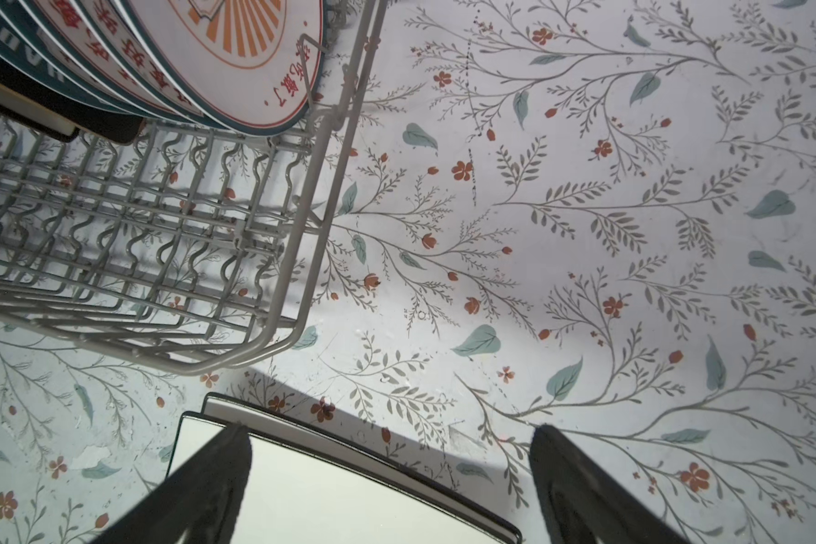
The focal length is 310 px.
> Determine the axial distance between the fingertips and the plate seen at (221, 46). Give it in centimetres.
17.3cm
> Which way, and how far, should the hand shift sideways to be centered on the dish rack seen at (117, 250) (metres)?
left: 0.232m
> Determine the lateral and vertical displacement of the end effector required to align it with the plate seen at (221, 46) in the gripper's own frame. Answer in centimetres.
left: 10.5cm, up: 11.7cm
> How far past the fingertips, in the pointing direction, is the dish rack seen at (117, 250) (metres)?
0.182m
